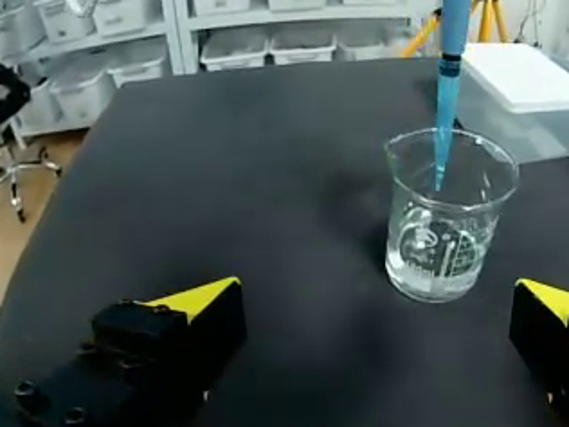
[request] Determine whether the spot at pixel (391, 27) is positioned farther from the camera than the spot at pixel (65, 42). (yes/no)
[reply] Yes
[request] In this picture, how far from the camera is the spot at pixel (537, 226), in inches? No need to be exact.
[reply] 9 inches
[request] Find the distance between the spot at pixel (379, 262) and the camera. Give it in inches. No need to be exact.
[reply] 9 inches
